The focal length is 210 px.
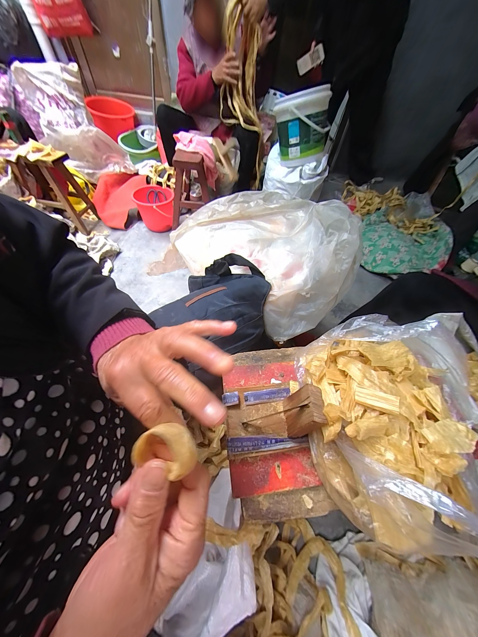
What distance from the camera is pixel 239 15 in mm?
1011

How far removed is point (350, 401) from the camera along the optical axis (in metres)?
0.238

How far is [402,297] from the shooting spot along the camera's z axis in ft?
1.836

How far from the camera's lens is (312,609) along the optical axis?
1.440 ft

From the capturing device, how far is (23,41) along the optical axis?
4.783 feet

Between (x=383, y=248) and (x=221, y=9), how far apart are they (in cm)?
144.9

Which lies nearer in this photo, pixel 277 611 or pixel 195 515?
pixel 195 515

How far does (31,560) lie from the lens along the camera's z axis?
0.609 feet

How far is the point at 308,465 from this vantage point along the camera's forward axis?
281mm

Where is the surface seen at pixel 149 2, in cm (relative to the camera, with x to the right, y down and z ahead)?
(-61.2, -215.8, 141.7)

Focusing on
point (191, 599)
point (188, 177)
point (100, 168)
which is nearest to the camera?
point (191, 599)

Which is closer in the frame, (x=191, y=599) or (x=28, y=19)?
(x=191, y=599)

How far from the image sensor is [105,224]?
4.409ft

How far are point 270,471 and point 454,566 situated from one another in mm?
603

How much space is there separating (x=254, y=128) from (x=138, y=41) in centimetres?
141.6

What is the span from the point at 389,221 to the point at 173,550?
168.3 centimetres

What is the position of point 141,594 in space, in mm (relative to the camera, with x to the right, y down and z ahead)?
(-54, 151, 114)

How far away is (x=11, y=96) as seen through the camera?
1.482m

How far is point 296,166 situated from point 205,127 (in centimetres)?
70.7

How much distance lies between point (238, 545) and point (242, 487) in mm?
105

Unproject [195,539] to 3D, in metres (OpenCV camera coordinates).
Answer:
(-0.028, 0.144, 0.135)

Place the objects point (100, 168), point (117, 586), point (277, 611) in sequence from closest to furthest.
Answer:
point (117, 586)
point (277, 611)
point (100, 168)

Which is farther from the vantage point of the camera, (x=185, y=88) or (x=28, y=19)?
(x=28, y=19)
